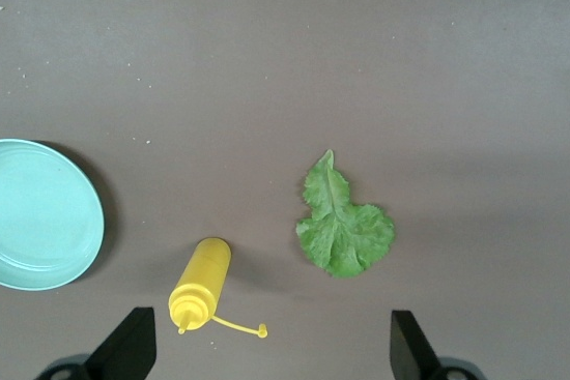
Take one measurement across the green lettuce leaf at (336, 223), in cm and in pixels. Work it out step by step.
Real size ≈ 13.9 cm
Edge pixels: (304, 186), (371, 263)
Size in pixels = sqrt((371 - 304)^2 + (263 - 186)^2) = 102 px
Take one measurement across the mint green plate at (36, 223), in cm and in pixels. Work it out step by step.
Real size ≈ 19.4 cm
Edge pixels: (36, 143), (36, 290)
Size in pixels = 290 - 143 = 147 px
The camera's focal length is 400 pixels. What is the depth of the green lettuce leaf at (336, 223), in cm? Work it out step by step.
Depth = focal length * real size / size in pixels = 400 * 13.9 / 102 = 54.5 cm
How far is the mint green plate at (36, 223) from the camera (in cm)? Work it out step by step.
Depth = focal length * real size / size in pixels = 400 * 19.4 / 147 = 52.8 cm
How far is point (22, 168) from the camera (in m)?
0.502
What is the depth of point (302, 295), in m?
0.558
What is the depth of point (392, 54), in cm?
48.8
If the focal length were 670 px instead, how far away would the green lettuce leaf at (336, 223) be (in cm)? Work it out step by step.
Depth = focal length * real size / size in pixels = 670 * 13.9 / 102 = 91.3 cm
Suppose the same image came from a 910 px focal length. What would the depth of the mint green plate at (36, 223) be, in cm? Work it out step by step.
Depth = focal length * real size / size in pixels = 910 * 19.4 / 147 = 120.1 cm
